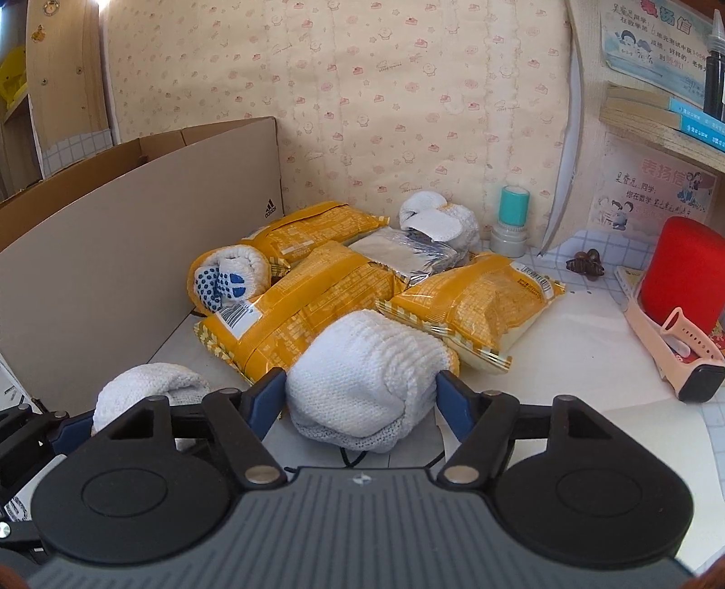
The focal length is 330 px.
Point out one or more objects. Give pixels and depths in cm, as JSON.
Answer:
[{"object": "yellow snack packs", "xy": [317, 295], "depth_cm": 18.9}]

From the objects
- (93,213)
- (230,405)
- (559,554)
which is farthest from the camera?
(93,213)

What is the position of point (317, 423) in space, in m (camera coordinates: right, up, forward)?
(-0.018, -0.049, 0.122)

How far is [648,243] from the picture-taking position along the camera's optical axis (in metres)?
0.237

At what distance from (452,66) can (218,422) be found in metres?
0.297

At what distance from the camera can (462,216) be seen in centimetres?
26.6

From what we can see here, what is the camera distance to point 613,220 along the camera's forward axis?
0.795 feet

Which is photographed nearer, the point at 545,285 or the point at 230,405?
the point at 230,405

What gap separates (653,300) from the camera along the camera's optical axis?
18.3 centimetres

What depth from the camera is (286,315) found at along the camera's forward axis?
0.568ft

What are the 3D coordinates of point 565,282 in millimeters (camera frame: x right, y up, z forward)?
(176, 11, 259)

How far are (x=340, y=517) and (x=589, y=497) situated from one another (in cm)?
4.4

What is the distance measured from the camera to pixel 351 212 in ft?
0.952

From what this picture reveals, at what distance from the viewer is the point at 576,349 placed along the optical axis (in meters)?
0.191

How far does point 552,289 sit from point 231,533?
0.785 ft

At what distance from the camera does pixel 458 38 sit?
21.5cm

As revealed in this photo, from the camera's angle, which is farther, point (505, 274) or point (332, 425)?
point (505, 274)

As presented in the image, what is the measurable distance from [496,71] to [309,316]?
247 mm
